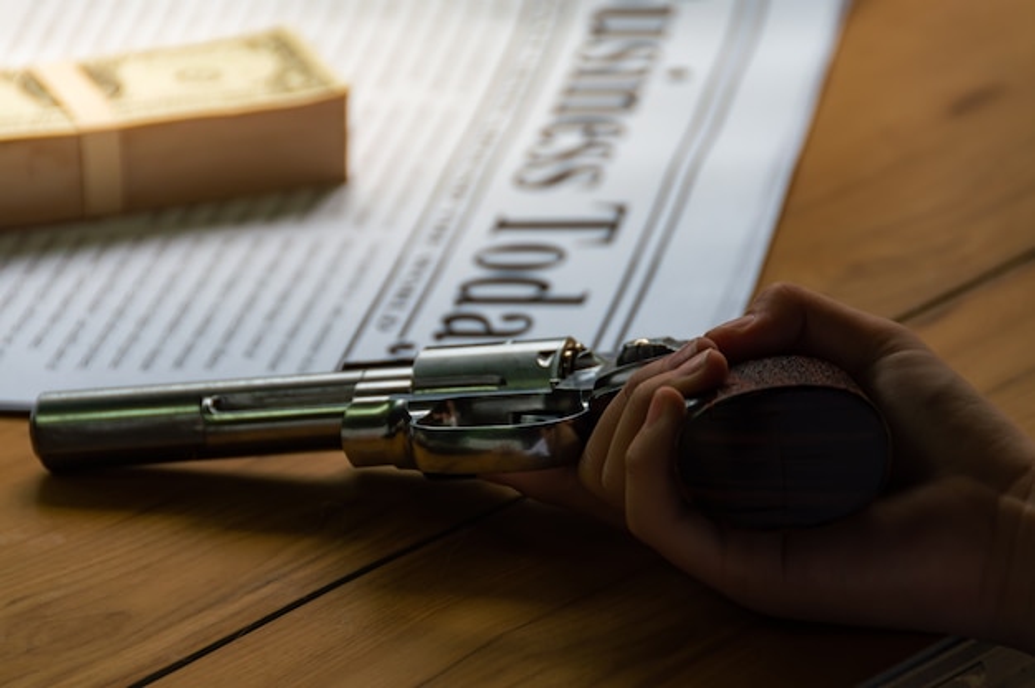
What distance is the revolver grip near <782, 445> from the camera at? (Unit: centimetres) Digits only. 58.1
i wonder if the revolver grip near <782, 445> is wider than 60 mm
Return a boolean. False
